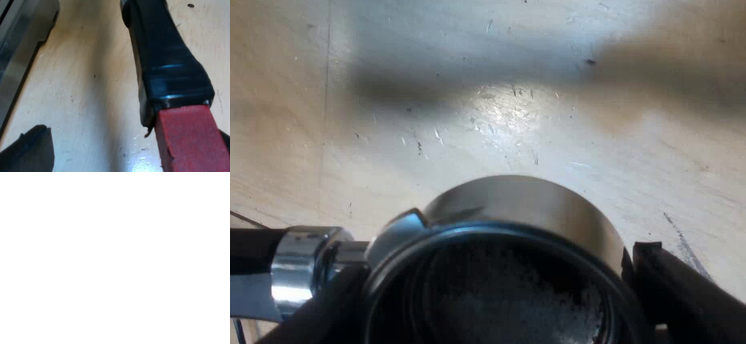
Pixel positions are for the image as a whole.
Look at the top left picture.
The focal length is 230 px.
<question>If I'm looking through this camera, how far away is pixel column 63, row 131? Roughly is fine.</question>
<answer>25 cm, roughly.</answer>
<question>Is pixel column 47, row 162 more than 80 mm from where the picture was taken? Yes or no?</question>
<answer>yes</answer>
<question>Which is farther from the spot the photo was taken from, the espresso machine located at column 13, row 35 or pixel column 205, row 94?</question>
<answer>The espresso machine located at column 13, row 35, I'd say.</answer>
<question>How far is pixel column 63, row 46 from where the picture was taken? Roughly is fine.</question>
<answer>Approximately 31 cm.</answer>
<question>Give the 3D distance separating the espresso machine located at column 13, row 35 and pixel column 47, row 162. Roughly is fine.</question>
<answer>roughly 19 cm</answer>
